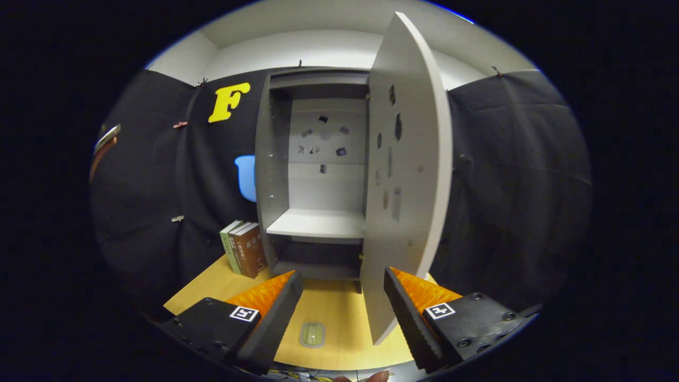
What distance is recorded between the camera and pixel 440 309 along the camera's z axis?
0.055 meters

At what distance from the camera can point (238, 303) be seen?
0.068 m

